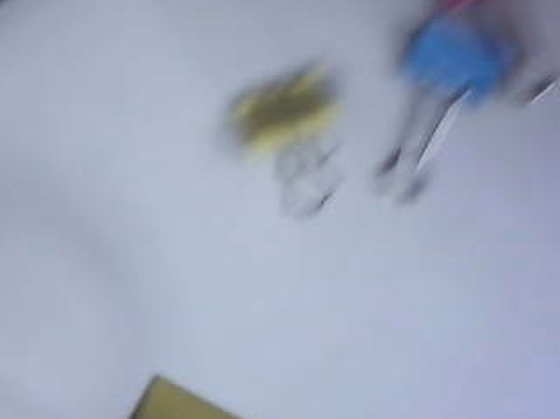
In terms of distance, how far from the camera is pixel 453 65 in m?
0.220

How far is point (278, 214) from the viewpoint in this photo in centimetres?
22.7

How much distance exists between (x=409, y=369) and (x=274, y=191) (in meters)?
0.065

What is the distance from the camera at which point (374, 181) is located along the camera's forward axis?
8.97 inches

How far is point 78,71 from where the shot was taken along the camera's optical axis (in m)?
0.222

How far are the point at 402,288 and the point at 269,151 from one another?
0.181ft

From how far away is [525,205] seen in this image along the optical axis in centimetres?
23.1

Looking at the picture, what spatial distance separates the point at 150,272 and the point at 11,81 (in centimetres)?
6.5

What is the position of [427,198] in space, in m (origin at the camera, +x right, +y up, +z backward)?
(0.043, 0.003, -0.229)

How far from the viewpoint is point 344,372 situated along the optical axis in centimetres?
23.0

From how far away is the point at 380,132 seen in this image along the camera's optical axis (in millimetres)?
227

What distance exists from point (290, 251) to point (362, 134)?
1.56 inches

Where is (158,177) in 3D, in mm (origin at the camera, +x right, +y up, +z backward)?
(-34, 9, -225)

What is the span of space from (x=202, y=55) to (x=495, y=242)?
10.0 cm

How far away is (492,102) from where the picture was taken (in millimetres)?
229

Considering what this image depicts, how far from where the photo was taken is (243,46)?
0.736ft

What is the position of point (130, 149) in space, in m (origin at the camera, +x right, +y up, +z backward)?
(-0.042, 0.017, -0.224)

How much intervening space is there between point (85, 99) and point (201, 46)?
0.117 feet
